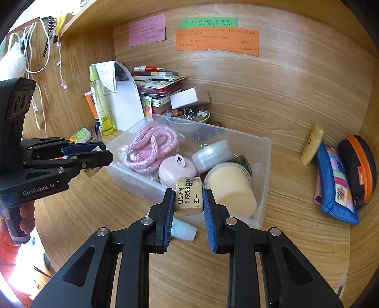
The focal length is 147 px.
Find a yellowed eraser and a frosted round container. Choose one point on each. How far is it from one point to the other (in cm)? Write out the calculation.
Yellowed eraser: at (188, 199), depth: about 11.6 cm
Frosted round container: at (211, 155), depth: about 20.5 cm
Difference in the image plane: about 5.0 cm
Depth difference = 20.5 - 11.6 = 8.9 cm
Total distance = sqrt(difference in the image plane^2 + depth difference^2) = sqrt(5.0^2 + 8.9^2) = 10.2 cm
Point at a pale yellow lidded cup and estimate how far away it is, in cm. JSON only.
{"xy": [231, 187], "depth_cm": 15.3}
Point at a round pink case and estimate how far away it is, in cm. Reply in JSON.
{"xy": [176, 169], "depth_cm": 21.8}
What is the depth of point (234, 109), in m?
0.339
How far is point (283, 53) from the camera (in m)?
0.197
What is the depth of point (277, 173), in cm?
26.2
